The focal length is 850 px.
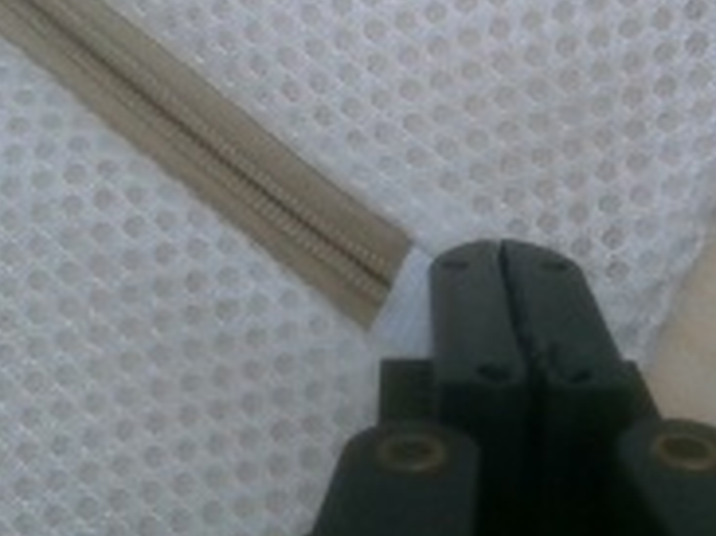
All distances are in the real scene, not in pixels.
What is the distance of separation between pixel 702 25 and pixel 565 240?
0.04 m

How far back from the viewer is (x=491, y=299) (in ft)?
0.28

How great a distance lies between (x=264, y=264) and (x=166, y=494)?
2.9 centimetres

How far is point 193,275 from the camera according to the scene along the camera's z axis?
0.10m

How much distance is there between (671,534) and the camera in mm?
57

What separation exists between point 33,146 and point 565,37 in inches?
2.62

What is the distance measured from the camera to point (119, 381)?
0.336 feet

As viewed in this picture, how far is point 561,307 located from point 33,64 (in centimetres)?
7.7

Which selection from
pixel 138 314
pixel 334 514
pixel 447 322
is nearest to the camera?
pixel 334 514

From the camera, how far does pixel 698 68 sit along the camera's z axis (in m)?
0.11

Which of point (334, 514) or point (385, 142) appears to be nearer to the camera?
point (334, 514)

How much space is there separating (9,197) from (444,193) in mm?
54

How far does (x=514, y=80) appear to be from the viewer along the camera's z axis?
0.10m

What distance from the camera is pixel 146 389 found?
10.2 centimetres

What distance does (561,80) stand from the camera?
96 millimetres

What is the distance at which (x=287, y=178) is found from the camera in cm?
10.3

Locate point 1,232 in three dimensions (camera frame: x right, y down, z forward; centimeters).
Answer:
(-4.3, -0.4, 10.8)

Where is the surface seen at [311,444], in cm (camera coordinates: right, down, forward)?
(-0.5, 2.0, 9.7)

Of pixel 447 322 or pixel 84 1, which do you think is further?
pixel 84 1

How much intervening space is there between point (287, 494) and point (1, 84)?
64 mm

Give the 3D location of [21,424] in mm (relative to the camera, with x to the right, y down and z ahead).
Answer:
(-40, 19, 104)

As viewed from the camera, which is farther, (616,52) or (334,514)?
(616,52)

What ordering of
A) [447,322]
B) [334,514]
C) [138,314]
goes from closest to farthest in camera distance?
[334,514], [447,322], [138,314]
